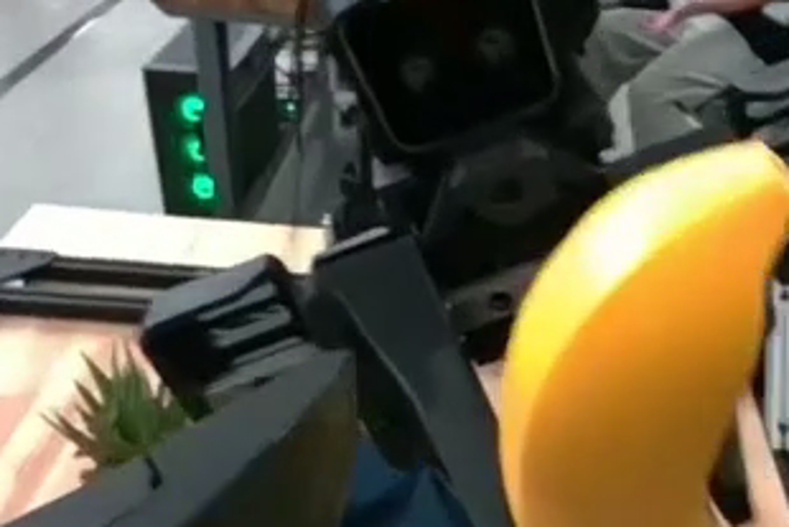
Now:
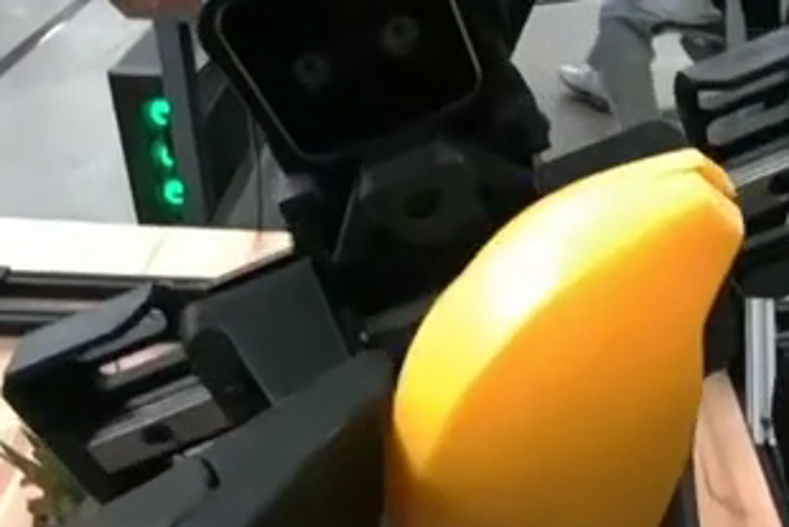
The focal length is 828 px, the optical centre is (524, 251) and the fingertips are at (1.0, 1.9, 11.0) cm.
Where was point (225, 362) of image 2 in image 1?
[335, 322]
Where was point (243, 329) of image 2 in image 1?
[351, 293]
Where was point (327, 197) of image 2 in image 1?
[420, 184]
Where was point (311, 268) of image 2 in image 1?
[414, 243]
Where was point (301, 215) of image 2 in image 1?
[397, 199]
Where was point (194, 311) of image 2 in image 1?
[312, 277]
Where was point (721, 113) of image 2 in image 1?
[767, 121]
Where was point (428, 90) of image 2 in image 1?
[512, 93]
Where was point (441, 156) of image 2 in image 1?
[525, 150]
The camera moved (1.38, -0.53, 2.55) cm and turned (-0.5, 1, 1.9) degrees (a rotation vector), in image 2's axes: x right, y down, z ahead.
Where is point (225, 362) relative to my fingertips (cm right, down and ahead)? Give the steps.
Same point in image 1: (335, 322)
Lens distortion: small
With the camera's turn undone = (335, 322) rotated by (0.5, -1, -1.9) degrees = (322, 321)
Shift in x = 322 - 225 = 97 px
Pixels from centre = 322 - 524 = -202 px
Depth = (focal length * move right - pixels from centre * move ahead) / shift = (828 * 1.38 - (-202) * 2.55) / 97 = (1142.64 - (-515.1)) / 97 = 1657.74 / 97 = 17.1 cm
Right of the camera = (x - centre x) * depth / focal length = (225 - 524) * 17.1 / 828 = -6.2 cm
Down from the camera = (y - centre y) * depth / focal length = (362 - 251) * 17.1 / 828 = 2.3 cm
From the fingertips = (right, down, depth) - fingertips = (-6.2, 2.3, 17.1) - (1.0, 1.9, 11.0) = (-7.2, 0.4, 6.1) cm
If I closed now, would that point be between the fingertips? no
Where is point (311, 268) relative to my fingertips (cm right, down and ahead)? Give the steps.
Same point in image 1: (414, 243)
Lens distortion: small
With the camera's turn undone = (414, 243) rotated by (0.5, -1, -1.9) degrees = (399, 240)
Shift in x = 399 - 311 = 88 px
Pixels from centre = 399 - 524 = -125 px
Depth = (focal length * move right - pixels from centre * move ahead) / shift = (828 * 1.38 - (-125) * 2.55) / 88 = (1142.64 - (-318.75)) / 88 = 1461.39 / 88 = 16.6 cm
Right of the camera = (x - centre x) * depth / focal length = (311 - 524) * 16.6 / 828 = -4.3 cm
Down from the camera = (y - centre y) * depth / focal length = (268 - 251) * 16.6 / 828 = 0.3 cm
From the fingertips = (right, down, depth) - fingertips = (-4.3, 0.3, 16.6) - (1.0, 1.9, 11.0) = (-5.3, -1.6, 5.6) cm
If I closed now, would that point be between the fingertips? no
